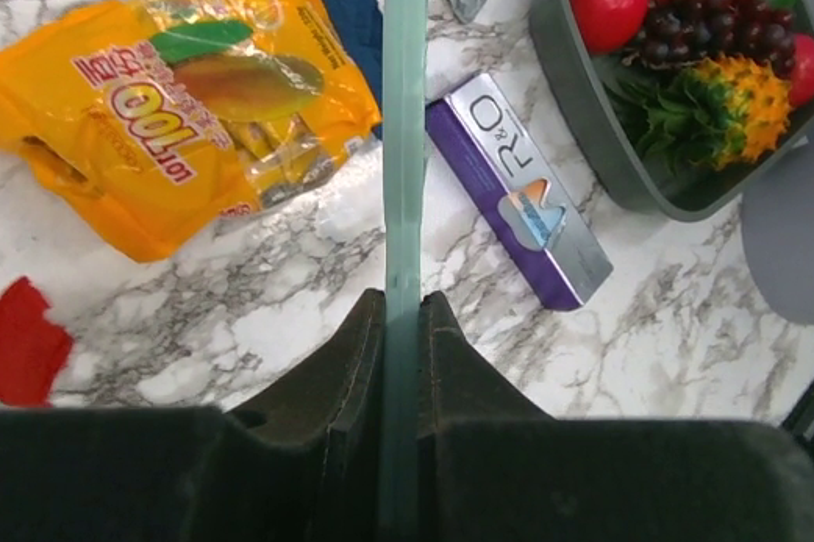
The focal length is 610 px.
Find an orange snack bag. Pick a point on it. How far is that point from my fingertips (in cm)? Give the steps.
Where the fingertips would meet: at (406, 304), depth ≈ 14.9 cm
Orange snack bag: at (203, 99), depth ≈ 32.2 cm
Forward = object depth − fingertip depth = 32.2 − 14.9 = 17.3 cm
Right of the fingertips ≈ -11.4 cm
Down from the fingertips ≈ -8.6 cm
Straight-line distance = √(forward² + right² + down²) = √(17.3² + (-11.4)² + (-8.6)²) = 22.4 cm
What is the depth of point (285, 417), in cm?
7.3
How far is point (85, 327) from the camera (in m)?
0.333
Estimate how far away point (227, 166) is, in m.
0.319
